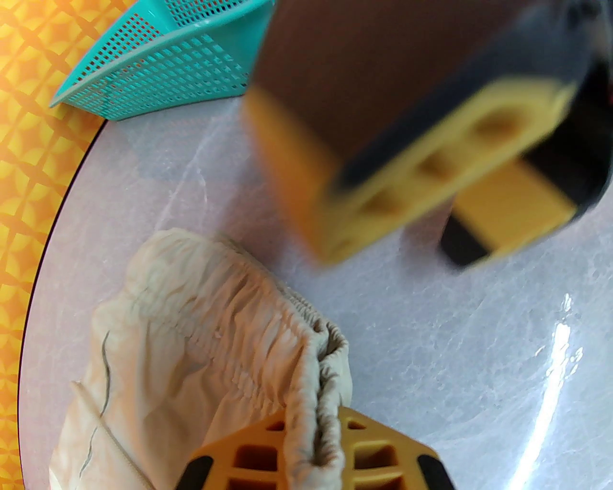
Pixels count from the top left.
the trousers at <201, 335> depth from viewpoint:
18.8 cm
the spot at pixel <144, 459> camera distance:
17.1 cm
the spot at pixel <396, 265> vs the spot at pixel <119, 161> farther:
the spot at pixel <119, 161>
